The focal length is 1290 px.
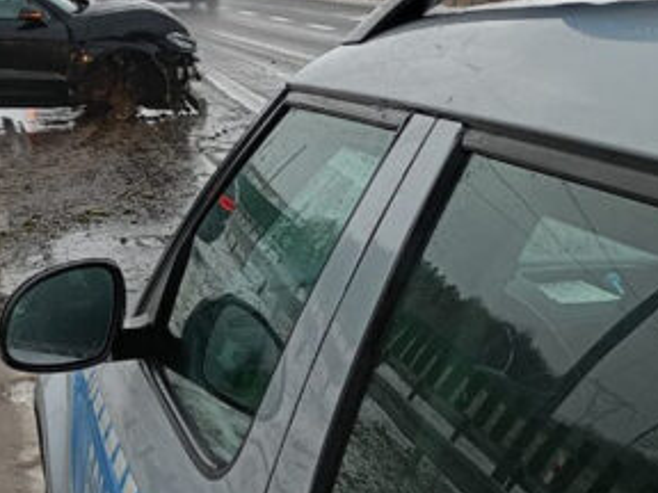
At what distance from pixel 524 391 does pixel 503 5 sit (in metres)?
0.65

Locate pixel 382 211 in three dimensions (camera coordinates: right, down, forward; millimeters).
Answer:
(61, -41, 1485)

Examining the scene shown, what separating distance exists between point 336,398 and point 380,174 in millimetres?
277

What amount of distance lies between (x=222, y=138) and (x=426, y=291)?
10.3m

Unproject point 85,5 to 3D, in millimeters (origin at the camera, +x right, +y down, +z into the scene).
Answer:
(-2535, -2509, 13249)

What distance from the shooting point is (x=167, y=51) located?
12984mm

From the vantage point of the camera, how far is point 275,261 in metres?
1.93

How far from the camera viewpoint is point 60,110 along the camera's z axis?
14.1 meters

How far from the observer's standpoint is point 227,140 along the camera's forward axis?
11502 millimetres

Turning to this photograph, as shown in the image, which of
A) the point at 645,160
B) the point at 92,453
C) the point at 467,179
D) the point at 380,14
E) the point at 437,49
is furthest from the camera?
the point at 92,453

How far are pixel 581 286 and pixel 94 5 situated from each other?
12.5 m

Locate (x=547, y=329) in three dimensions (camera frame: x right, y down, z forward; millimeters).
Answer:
(212, 80, 1283)

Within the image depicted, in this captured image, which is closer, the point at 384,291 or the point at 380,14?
the point at 384,291

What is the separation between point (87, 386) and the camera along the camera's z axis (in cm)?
257

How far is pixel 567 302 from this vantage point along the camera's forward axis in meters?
1.25

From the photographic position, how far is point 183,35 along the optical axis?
43.3 feet

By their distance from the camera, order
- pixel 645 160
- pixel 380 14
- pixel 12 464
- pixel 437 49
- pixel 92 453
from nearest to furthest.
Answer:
pixel 645 160 < pixel 437 49 < pixel 380 14 < pixel 92 453 < pixel 12 464

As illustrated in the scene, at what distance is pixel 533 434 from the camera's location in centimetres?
121

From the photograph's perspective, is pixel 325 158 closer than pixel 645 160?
No

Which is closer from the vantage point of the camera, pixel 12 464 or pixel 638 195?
pixel 638 195

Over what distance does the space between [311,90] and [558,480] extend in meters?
0.99

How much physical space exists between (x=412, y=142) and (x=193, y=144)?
10.0 meters

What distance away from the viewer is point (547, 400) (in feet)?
3.98
